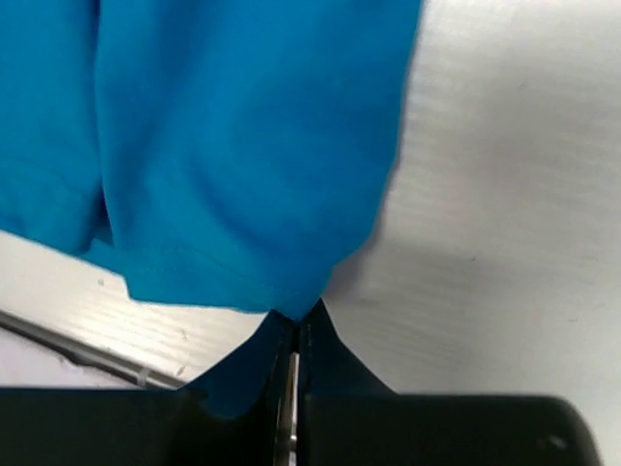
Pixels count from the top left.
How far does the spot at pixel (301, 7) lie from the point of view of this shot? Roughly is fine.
11 cm

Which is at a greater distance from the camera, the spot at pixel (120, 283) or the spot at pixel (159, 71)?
the spot at pixel (120, 283)

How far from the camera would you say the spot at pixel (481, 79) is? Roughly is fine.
11 cm

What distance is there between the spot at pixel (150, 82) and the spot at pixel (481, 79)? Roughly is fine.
8 cm

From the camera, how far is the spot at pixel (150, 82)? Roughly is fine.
13 cm

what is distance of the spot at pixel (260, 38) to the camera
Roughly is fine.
12 cm

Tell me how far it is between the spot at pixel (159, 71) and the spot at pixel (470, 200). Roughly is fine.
9 cm

